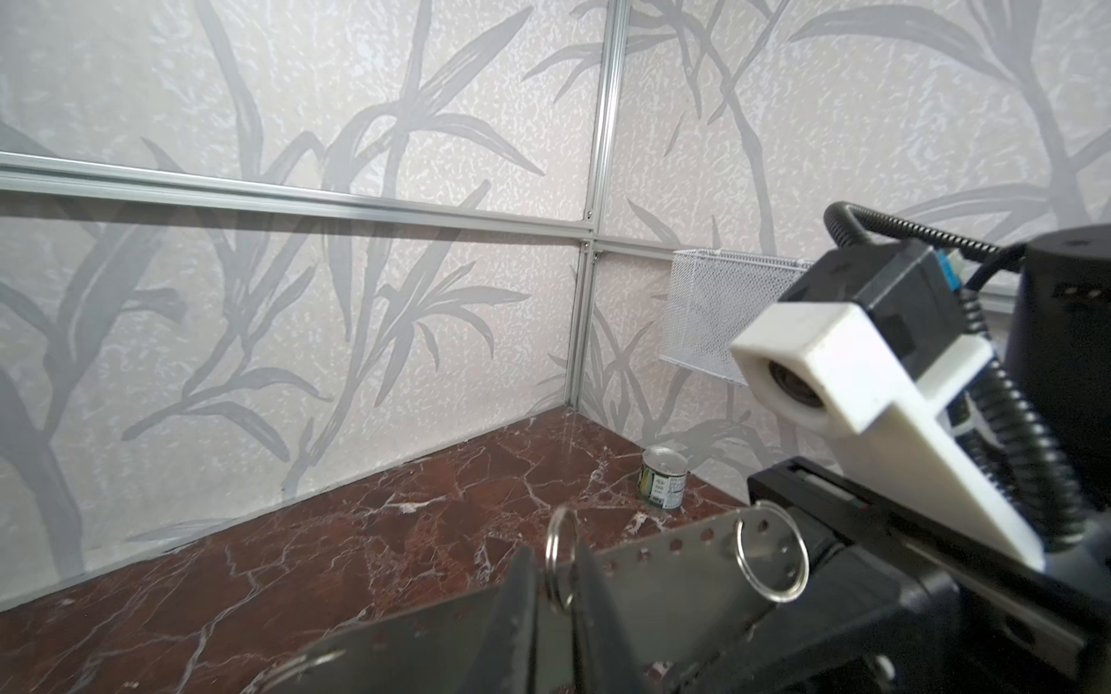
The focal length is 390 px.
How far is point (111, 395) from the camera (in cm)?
42.5
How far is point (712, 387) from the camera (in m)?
0.76
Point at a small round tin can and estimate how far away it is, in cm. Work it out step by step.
Position in the image: (661, 485)
Endpoints: (640, 473), (686, 481)
Apparent span = √((686 − 640)² + (481 − 473)²) = 47 px
Actual span ≈ 7.0 cm
Depth = focal length × actual span / apparent span = 390 × 7.0 / 47 = 58.1 cm
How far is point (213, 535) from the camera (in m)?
0.48
